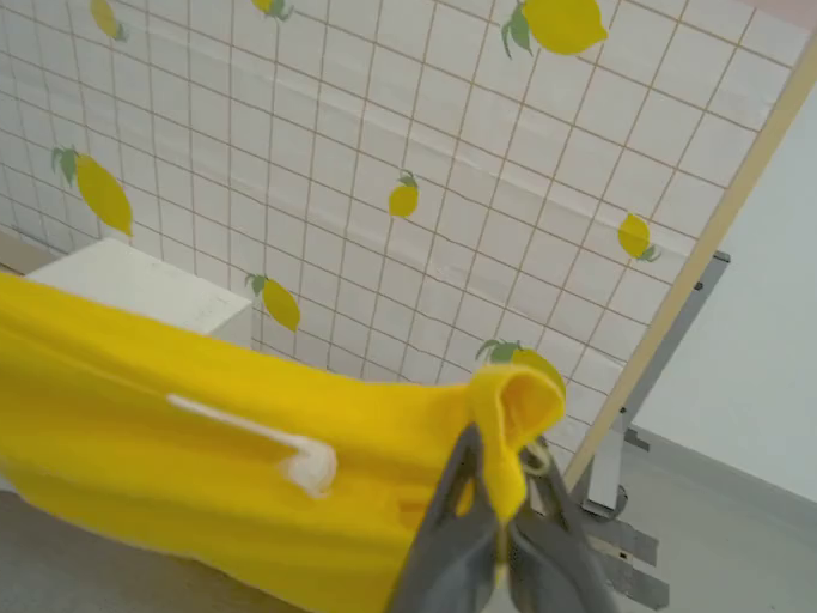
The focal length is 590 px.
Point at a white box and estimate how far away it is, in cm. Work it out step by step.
Position in the image: (140, 292)
Edges: (66, 256), (245, 311)
Span in pixels = sqrt((245 - 66)**2 + (311 - 256)**2) = 187 px
Physical span ~ 22.7 cm
Distance = focal length * physical span / span in pixels = 590 * 22.7 / 187 = 71.6 cm
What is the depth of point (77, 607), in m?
0.238
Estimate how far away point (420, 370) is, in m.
0.724
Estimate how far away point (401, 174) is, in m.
0.590
